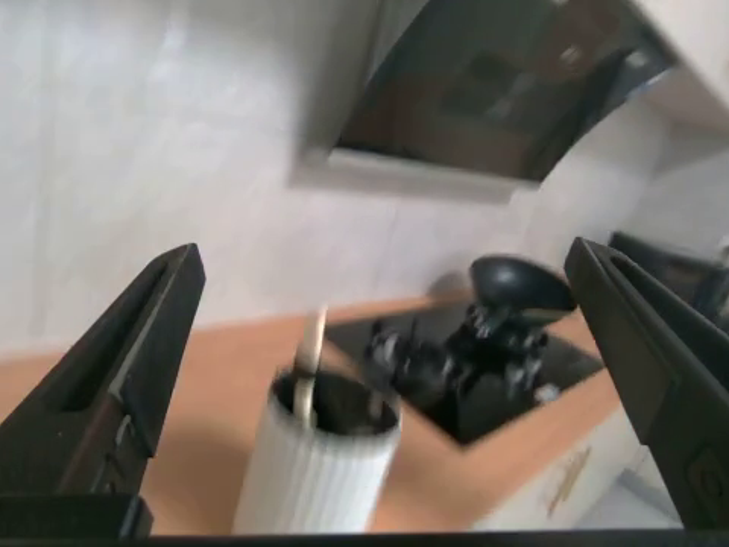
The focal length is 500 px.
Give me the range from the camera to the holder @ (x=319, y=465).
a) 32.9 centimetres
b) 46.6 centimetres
b) 46.6 centimetres
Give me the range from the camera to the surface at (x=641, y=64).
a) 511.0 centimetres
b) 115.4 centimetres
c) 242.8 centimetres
b) 115.4 centimetres
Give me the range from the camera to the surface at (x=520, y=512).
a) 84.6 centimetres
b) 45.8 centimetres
a) 84.6 centimetres
